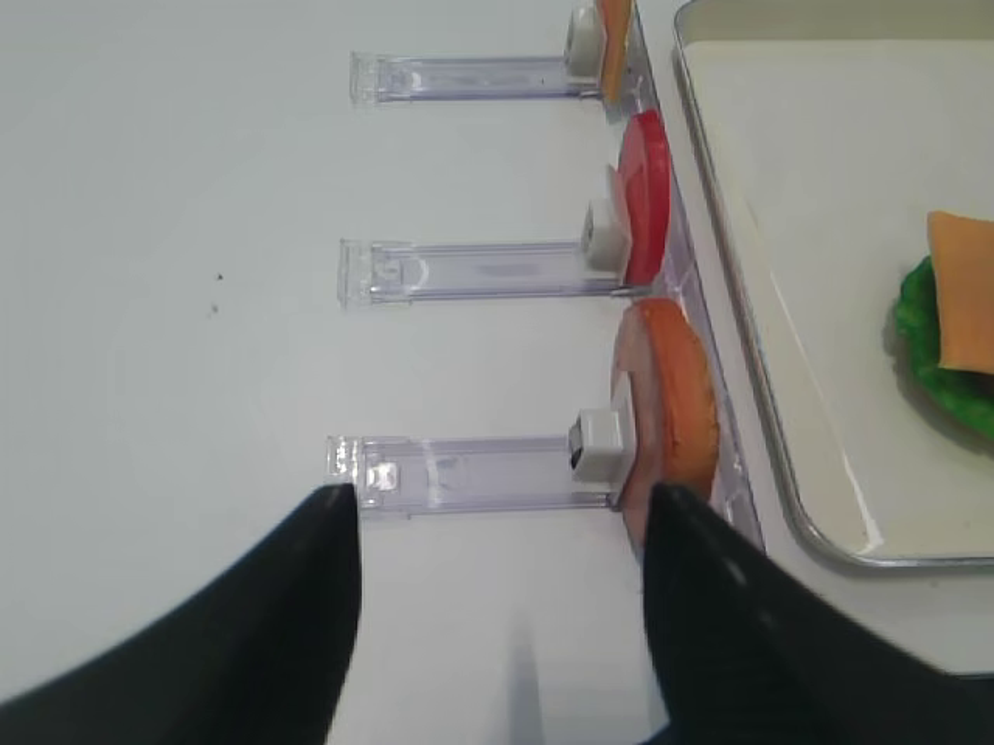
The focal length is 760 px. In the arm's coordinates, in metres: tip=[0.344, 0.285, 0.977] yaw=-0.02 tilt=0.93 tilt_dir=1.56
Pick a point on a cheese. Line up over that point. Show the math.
Cheese: at (960, 241)
Where the gripper would land: (505, 692)
Offset right in the image ≈ 0.210 m
Offset up in the image ≈ 0.183 m
Image right, in the arm's axes = (cos(yaw), sin(yaw)) = (cos(-0.02), sin(-0.02)) = (1.000, -0.020)
Image up, in the arm's axes = (-sin(yaw), cos(yaw)) = (0.020, 1.000)
Move = offset right × image right + offset up × image up = 0.210 × (1.000, -0.020) + 0.183 × (0.020, 1.000) = (0.214, 0.179) m
Goal = tip + move = (0.344, 0.285) + (0.214, 0.179) = (0.558, 0.464) m
Length of the move = √(0.214² + 0.179²) = 0.279 m
Lined up before moving (within 0.02 m)? 0.279 ≥ 0.02, so no
